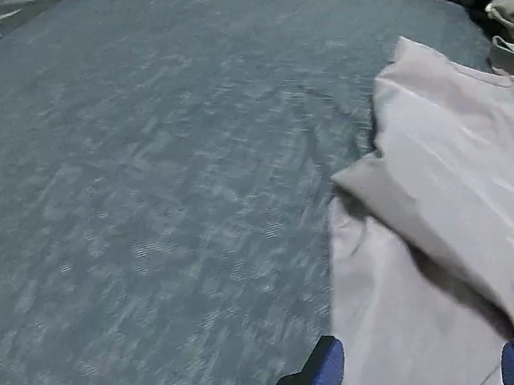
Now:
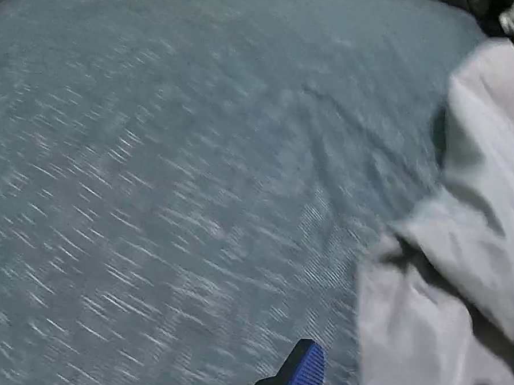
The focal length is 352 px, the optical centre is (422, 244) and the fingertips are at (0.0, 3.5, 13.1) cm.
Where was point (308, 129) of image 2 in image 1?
[304, 119]
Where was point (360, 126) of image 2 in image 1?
[347, 115]
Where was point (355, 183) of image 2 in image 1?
[339, 158]
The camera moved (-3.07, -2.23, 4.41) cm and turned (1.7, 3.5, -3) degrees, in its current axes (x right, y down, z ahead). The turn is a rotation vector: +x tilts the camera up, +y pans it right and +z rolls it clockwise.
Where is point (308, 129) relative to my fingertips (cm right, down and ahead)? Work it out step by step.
In image 1: (304, 119)
Lens distortion: too large to triangulate
Depth ≈ 20.0 cm
Right of the camera ≈ -7.0 cm
Down from the camera ≈ -7.1 cm
Offset = (right, down, depth) - fingertips = (-7.0, -7.1, 20.0) - (0.0, 3.5, 13.1) = (-7.0, -10.6, 6.9) cm
Is that point where the fingertips would close? no
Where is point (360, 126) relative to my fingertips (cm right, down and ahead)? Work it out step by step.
In image 1: (347, 115)
Lens distortion: too large to triangulate
Depth ≈ 22.2 cm
Right of the camera ≈ -4.1 cm
Down from the camera ≈ -7.8 cm
Offset = (right, down, depth) - fingertips = (-4.1, -7.8, 22.2) - (0.0, 3.5, 13.1) = (-4.1, -11.3, 9.1) cm
Is that point where the fingertips would close? no
